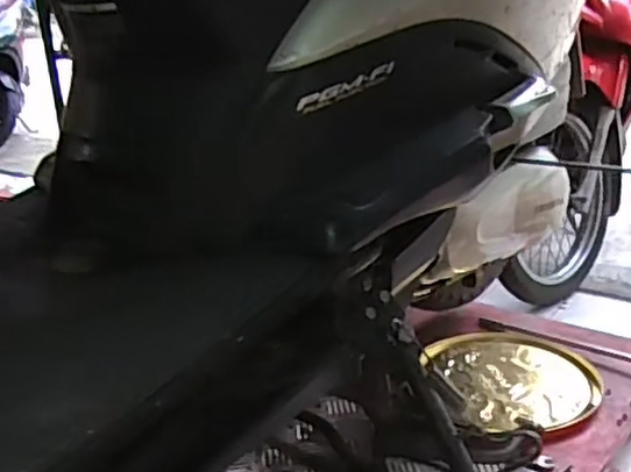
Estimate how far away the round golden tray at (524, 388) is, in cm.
105.7
